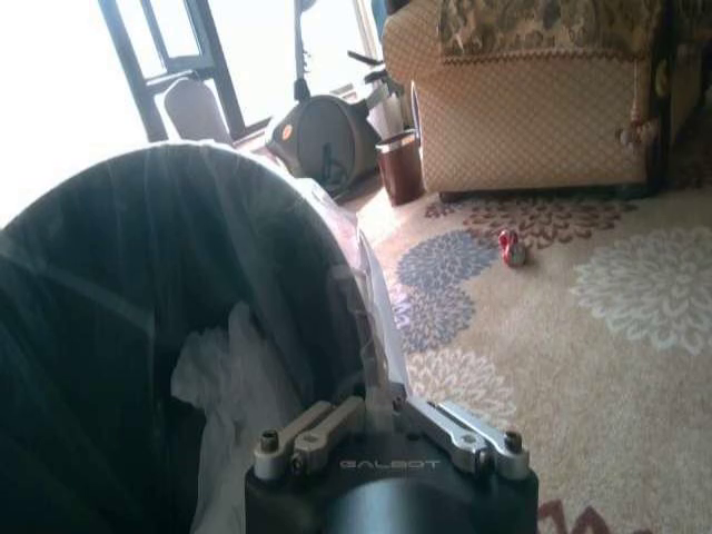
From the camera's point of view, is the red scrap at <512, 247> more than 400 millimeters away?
yes

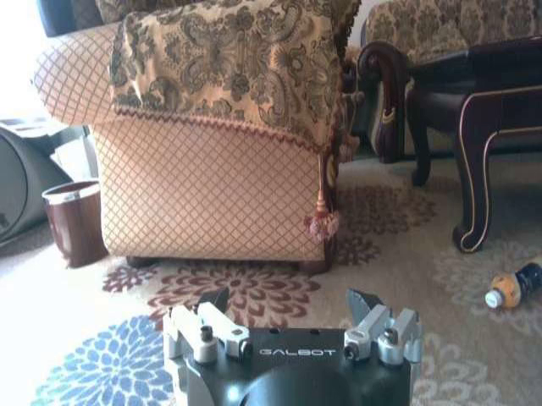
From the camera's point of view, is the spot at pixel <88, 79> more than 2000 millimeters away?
no

